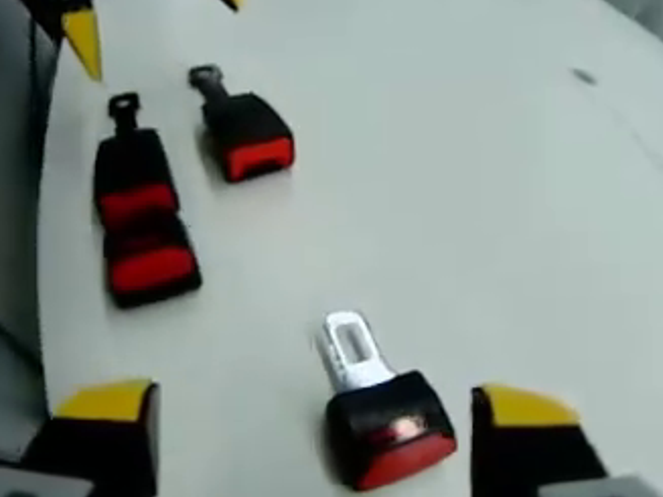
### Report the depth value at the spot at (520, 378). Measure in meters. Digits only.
0.220

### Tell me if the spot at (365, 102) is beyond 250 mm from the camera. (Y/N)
Y.

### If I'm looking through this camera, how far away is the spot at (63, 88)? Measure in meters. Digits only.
0.331

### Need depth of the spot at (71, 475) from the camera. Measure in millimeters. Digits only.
64

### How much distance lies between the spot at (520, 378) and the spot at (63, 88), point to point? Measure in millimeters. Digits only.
441

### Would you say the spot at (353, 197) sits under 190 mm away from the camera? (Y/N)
N.

